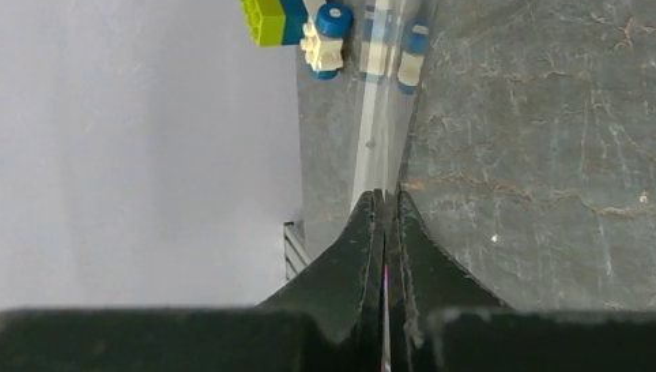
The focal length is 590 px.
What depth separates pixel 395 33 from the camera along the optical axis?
337 millimetres

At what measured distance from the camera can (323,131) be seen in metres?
0.56

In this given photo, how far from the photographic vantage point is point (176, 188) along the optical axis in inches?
27.70

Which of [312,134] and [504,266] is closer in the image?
[504,266]

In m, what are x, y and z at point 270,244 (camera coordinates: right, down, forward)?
(-0.070, 0.072, 0.763)

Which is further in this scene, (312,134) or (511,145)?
(312,134)

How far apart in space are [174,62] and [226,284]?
0.918 feet

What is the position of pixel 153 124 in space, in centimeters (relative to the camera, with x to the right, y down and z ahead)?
(-19.2, -6.9, 67.4)

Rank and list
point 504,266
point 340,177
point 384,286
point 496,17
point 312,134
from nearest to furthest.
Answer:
point 384,286 < point 496,17 < point 504,266 < point 340,177 < point 312,134

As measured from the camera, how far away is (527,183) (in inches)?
10.52

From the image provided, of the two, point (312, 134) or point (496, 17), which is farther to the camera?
point (312, 134)

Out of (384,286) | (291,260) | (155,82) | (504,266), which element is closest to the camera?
(384,286)

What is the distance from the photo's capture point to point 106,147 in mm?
668

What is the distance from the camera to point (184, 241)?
2.384 feet

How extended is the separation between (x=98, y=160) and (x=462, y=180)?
47.3cm

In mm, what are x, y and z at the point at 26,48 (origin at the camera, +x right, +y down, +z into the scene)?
(-301, -139, 615)

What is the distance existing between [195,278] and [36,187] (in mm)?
204

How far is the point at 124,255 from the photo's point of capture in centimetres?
71.0

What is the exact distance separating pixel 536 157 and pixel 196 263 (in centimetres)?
55.4

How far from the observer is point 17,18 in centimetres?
60.5

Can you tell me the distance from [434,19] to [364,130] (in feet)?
0.29

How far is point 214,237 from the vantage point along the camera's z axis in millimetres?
737

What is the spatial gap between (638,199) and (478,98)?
4.37 inches
